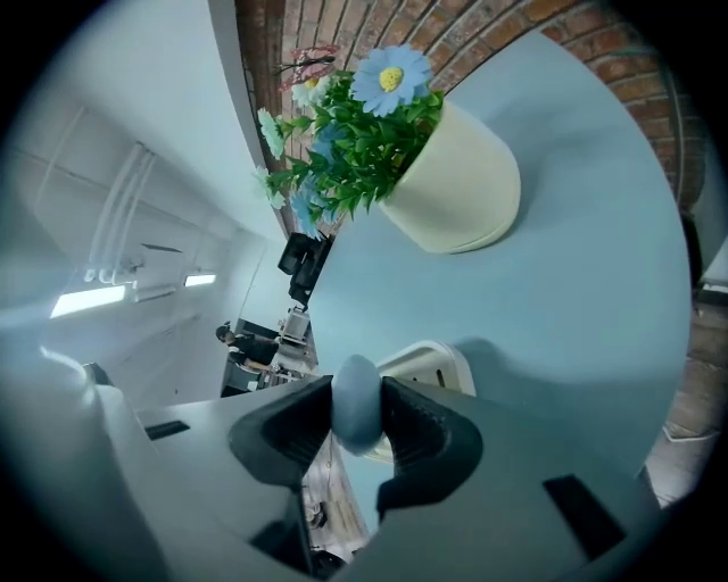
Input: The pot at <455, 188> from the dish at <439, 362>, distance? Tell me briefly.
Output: The distance is about 11.0 centimetres.
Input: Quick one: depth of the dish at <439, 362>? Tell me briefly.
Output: Around 10.2 centimetres.
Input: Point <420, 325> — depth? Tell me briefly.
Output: Roughly 14.9 centimetres from the viewpoint.
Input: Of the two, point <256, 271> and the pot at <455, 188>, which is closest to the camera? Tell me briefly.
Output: The pot at <455, 188> is nearer.
